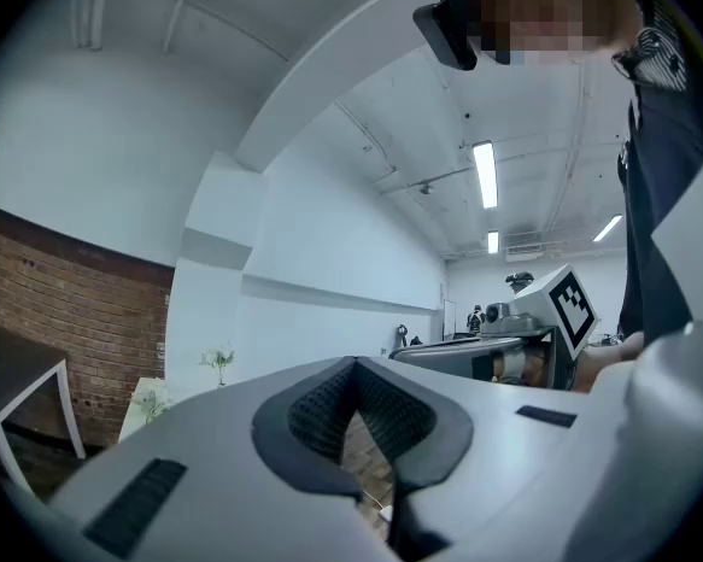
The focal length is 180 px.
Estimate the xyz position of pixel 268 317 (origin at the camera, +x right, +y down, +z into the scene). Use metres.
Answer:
(-0.661, 0.298, 1.375)

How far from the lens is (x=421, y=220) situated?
10.569 feet

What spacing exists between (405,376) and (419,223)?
12.229 feet

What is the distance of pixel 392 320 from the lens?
111.20 inches

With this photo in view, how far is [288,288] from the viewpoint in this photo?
1529 millimetres

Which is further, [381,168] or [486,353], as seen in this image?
[381,168]

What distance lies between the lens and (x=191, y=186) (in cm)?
84.1

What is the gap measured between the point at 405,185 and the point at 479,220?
83.07 inches

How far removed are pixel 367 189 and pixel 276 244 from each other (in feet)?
5.215

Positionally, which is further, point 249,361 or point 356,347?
point 356,347

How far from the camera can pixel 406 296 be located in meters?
2.949

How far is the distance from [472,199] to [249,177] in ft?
11.000

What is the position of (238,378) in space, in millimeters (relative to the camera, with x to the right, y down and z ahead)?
(-823, 718, 1131)

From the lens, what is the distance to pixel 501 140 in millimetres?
1462

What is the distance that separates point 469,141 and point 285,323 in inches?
109.27

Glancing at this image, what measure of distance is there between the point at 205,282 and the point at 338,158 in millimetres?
1902

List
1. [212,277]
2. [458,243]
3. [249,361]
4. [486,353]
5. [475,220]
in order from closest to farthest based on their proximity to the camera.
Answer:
1. [486,353]
2. [212,277]
3. [249,361]
4. [475,220]
5. [458,243]

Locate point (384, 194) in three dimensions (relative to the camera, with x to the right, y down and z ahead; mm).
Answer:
(493, -1304, 2564)

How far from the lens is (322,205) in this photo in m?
1.678

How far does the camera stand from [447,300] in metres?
4.379

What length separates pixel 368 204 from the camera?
2.284 meters

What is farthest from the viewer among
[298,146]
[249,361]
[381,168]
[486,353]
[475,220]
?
[475,220]

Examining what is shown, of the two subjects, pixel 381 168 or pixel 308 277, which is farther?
pixel 381 168
